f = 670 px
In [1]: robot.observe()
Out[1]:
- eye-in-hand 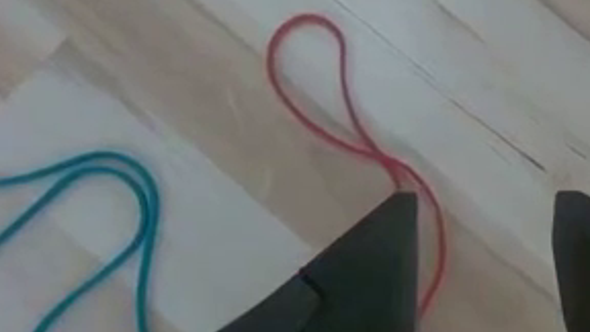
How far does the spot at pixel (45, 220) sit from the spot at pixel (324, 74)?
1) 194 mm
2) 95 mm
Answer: 2) 95 mm
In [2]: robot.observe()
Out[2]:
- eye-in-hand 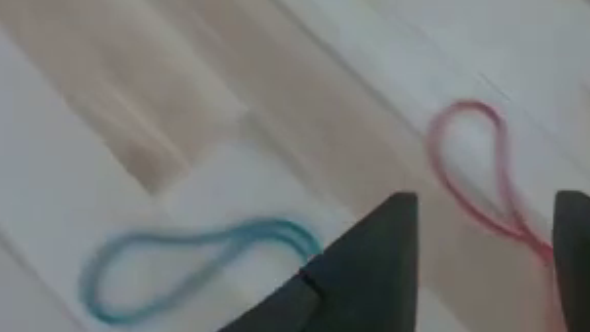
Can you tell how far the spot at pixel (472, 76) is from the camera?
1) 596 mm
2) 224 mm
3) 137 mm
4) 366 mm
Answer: 2) 224 mm
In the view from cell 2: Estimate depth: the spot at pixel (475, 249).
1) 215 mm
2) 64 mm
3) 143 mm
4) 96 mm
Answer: 1) 215 mm
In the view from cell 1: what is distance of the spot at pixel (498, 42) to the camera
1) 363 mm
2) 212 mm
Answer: 2) 212 mm
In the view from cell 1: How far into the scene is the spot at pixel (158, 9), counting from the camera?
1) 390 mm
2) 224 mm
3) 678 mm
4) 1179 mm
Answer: 2) 224 mm
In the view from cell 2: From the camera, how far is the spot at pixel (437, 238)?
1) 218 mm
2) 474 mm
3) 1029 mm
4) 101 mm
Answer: 1) 218 mm
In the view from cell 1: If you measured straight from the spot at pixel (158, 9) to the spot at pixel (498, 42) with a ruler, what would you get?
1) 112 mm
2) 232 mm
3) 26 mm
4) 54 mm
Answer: 1) 112 mm
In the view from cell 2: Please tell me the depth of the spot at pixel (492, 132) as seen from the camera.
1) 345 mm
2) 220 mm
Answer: 2) 220 mm
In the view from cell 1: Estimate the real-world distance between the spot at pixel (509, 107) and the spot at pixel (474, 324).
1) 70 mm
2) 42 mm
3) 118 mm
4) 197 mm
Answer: 1) 70 mm
